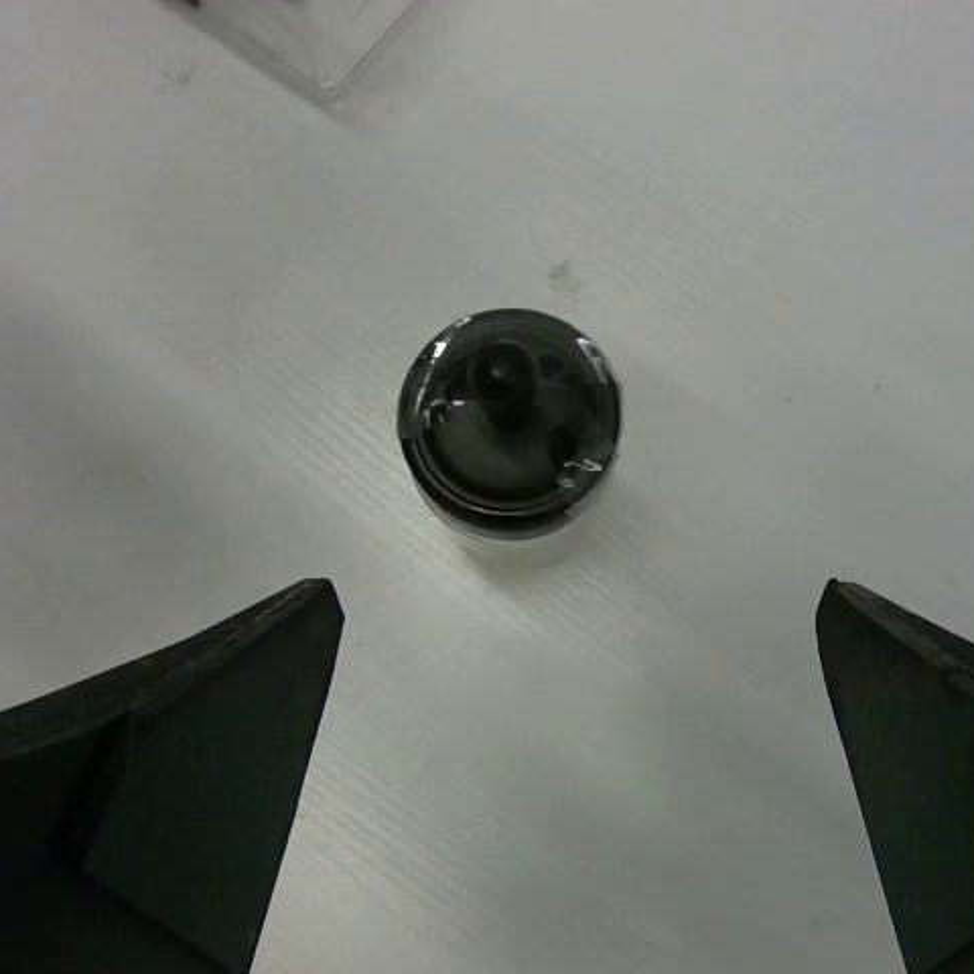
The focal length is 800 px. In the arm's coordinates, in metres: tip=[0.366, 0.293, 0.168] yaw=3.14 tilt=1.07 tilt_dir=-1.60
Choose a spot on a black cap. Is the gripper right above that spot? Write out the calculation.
Black cap: at (510, 396)
Spot straight below the gripper: (557, 628)
Gap right in the image ≈ -0.014 m
Gap up in the image ≈ 0.051 m
Image right, in the arm's axes = (cos(yaw), sin(yaw)) = (cos(3.14), sin(3.14)) = (-1.000, 0.002)
Image up, in the arm's axes = (-sin(yaw), cos(yaw)) = (-0.002, -1.000)
Move = gap right · image right + gap up · image up = -0.014 · (-1.000, 0.002) + 0.051 · (-0.002, -1.000) = (0.014, -0.051) m
Goal = tip + move = (0.366, 0.293) + (0.014, -0.051) = (0.380, 0.242) m
Length of the move = √(0.014² + (-0.051)²) = 0.053 m
Lined up (within 0.02 m)? 0.053 ≥ 0.02, so no
